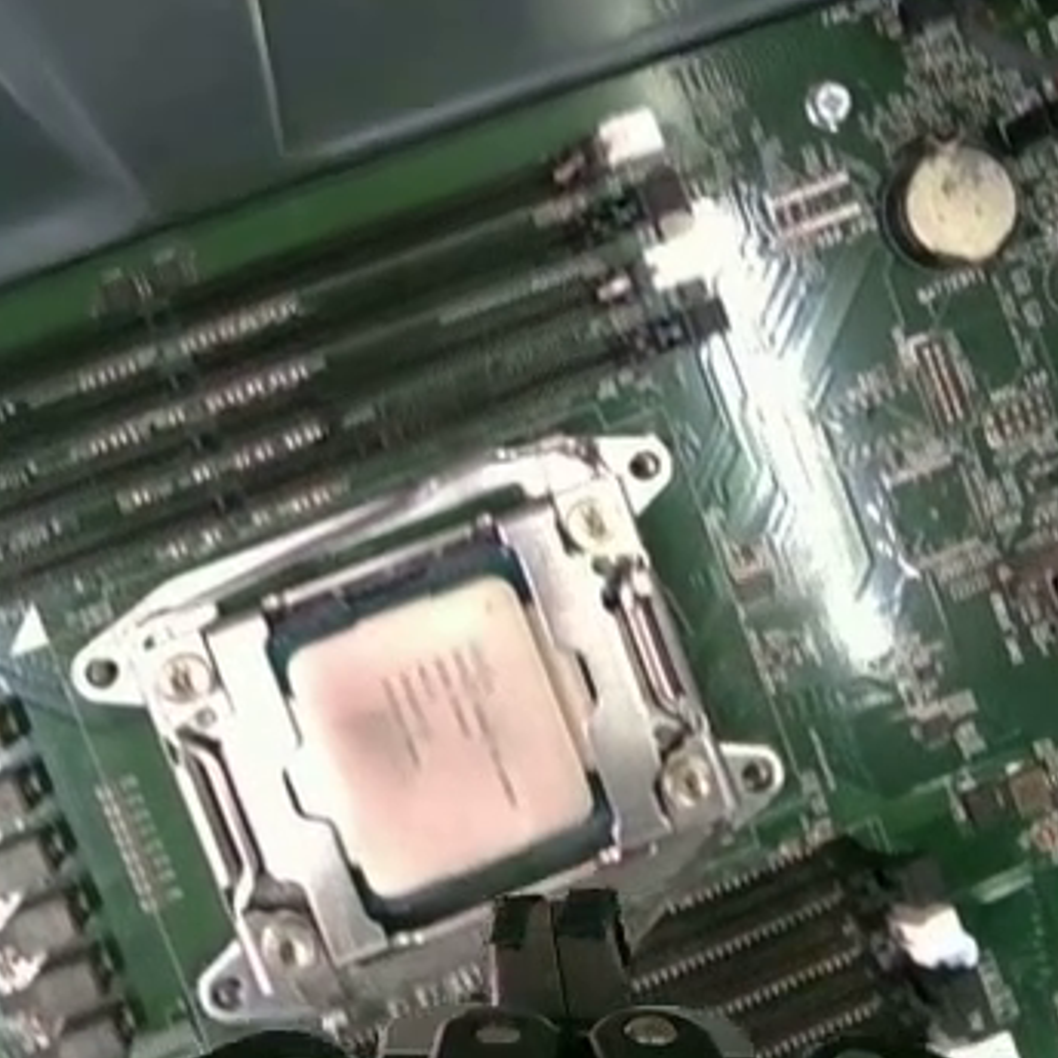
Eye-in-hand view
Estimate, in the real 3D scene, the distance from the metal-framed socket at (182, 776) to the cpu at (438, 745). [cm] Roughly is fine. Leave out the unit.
4
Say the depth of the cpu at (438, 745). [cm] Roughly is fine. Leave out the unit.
19
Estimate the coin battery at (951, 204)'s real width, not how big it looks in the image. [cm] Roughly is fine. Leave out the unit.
2
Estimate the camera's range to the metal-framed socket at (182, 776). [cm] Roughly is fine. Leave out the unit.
19
